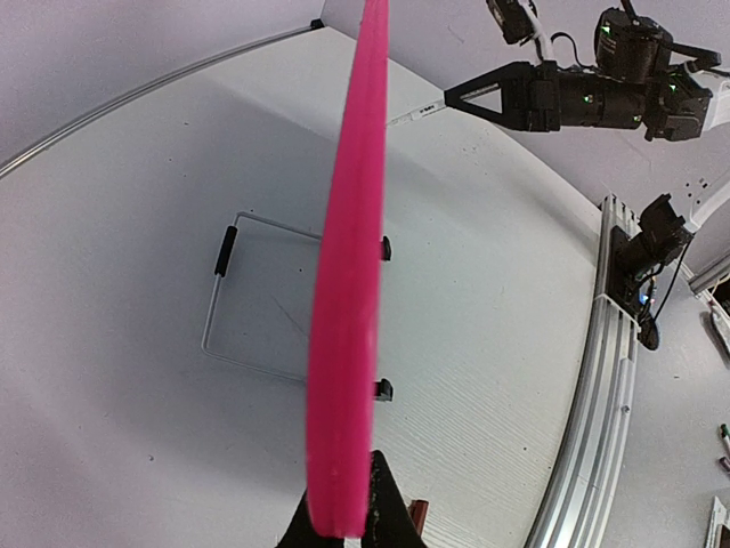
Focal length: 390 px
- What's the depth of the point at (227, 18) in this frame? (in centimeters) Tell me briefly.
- Around 56.0 centimetres.
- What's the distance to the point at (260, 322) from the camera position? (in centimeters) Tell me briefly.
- Close to 34.7 centimetres.
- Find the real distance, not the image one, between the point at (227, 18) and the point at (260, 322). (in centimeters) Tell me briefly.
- approx 54.6 centimetres
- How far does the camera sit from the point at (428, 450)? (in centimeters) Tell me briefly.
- 32.5 centimetres or so.
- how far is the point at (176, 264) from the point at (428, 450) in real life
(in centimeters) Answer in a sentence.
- It's about 29.6 centimetres.
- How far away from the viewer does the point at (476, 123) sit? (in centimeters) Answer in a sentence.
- The point at (476, 123) sits about 68.0 centimetres away.
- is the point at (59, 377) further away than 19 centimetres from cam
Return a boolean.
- true
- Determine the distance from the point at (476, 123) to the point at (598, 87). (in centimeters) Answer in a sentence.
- They're about 40.4 centimetres apart.
